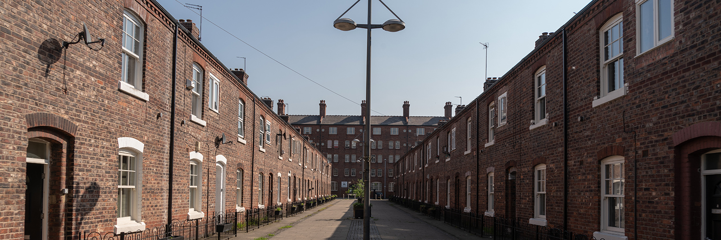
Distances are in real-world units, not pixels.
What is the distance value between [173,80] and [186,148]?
6.62 feet

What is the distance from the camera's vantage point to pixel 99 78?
31.4 ft

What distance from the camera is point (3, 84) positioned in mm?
7242

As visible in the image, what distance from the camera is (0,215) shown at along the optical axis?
7285 millimetres

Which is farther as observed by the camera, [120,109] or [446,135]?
[446,135]

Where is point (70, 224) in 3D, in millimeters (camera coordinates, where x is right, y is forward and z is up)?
(-5063, 9008, -1830)

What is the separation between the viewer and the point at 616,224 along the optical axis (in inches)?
412

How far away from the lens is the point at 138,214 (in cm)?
1137

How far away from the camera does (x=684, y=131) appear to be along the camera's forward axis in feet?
26.2

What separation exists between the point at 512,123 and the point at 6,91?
46.3 ft

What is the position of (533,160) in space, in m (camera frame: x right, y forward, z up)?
(5.00, 14.94, -1.16)

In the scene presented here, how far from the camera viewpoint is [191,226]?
14.0m

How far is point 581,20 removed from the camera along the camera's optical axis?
12023mm

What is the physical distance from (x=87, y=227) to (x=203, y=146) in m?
6.23

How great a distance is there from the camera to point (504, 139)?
1797cm

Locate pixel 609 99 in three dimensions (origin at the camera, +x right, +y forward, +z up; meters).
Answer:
(5.02, 10.39, 0.41)

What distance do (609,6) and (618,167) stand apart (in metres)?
3.29

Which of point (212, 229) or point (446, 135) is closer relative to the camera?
point (212, 229)

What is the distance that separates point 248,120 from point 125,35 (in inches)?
421

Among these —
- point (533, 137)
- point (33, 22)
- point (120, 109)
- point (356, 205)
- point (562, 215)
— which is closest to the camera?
point (33, 22)

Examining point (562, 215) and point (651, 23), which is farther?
point (562, 215)

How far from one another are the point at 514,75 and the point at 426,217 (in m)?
14.9

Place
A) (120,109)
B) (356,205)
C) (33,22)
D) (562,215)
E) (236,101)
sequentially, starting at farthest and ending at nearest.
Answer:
(356,205), (236,101), (562,215), (120,109), (33,22)
